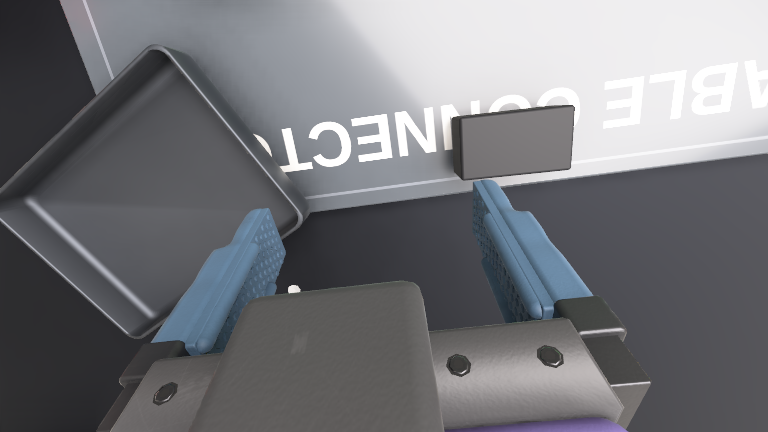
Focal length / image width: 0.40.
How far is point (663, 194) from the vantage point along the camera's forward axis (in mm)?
256

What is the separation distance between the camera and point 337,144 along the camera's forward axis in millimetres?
235

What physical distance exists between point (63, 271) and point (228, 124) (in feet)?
0.580

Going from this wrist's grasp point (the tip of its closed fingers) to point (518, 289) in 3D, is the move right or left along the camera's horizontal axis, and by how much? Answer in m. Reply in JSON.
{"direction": "right", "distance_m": 0.044}

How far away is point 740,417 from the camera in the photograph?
0.323 metres

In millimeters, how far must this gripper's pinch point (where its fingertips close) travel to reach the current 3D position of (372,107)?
103

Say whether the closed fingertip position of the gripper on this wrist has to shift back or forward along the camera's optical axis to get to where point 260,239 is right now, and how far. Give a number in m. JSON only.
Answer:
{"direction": "back", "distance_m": 0.018}

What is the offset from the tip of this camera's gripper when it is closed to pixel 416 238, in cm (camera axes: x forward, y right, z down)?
(11.3, 3.2, 1.7)

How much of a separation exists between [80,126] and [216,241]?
113 millimetres

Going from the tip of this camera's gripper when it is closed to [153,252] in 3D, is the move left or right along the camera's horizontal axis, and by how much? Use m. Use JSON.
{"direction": "left", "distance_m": 0.181}

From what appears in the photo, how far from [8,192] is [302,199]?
8.01 inches

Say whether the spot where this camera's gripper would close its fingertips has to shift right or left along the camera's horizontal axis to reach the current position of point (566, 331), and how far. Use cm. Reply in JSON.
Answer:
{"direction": "right", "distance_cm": 4.3}

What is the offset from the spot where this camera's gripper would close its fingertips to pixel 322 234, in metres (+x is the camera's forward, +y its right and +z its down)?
(0.114, -0.046, 0.014)

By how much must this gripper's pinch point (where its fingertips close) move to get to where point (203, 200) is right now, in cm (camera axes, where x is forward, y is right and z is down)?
(8.9, -13.2, -1.3)

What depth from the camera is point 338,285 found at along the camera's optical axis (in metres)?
0.287

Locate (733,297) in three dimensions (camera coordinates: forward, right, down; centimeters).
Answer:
(28.2, 30.4, 7.1)

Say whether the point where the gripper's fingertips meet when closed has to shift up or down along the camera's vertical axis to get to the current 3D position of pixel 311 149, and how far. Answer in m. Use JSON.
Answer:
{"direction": "up", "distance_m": 0.050}

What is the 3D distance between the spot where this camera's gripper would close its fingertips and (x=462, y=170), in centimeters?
8.2

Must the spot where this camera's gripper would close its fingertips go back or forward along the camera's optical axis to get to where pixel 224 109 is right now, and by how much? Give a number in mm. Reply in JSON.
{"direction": "forward", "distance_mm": 54}

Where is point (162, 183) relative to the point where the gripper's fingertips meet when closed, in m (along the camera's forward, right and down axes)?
(0.086, -0.161, -0.026)
